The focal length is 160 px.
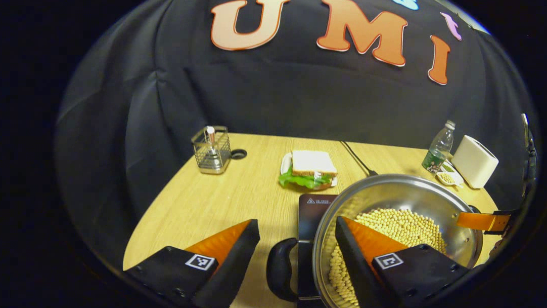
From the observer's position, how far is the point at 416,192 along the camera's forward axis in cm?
18.0

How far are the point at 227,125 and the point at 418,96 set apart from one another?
0.820 metres

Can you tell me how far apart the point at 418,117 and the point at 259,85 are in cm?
67.6

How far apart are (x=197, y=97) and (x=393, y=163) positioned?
2.596 feet

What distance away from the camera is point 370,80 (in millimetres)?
434

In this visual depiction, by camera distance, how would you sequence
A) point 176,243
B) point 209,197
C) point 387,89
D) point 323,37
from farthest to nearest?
point 387,89 > point 323,37 > point 209,197 > point 176,243

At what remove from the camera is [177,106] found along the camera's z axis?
0.586m

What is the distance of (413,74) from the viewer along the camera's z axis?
371 millimetres

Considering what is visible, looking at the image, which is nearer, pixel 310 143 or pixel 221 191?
pixel 221 191

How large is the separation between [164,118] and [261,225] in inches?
24.56

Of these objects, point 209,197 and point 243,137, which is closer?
point 209,197

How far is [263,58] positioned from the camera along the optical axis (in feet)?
1.527

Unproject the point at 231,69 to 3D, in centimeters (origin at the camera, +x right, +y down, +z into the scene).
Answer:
(-16.5, -34.7, 50.8)

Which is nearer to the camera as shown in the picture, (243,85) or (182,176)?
(182,176)

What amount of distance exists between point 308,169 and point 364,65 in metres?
0.449

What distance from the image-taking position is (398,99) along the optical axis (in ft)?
1.473

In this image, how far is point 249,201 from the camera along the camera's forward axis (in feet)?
1.091

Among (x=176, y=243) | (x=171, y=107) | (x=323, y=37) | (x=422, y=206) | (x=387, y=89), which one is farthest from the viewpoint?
(x=171, y=107)

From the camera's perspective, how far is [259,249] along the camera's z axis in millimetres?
229

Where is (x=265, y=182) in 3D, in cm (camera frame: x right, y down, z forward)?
(-2.0, 7.8, 39.0)

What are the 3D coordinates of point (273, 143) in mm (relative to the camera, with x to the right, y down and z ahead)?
(0, -41, 570)

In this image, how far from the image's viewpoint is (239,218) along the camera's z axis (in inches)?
11.50

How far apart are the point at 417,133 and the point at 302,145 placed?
544 millimetres
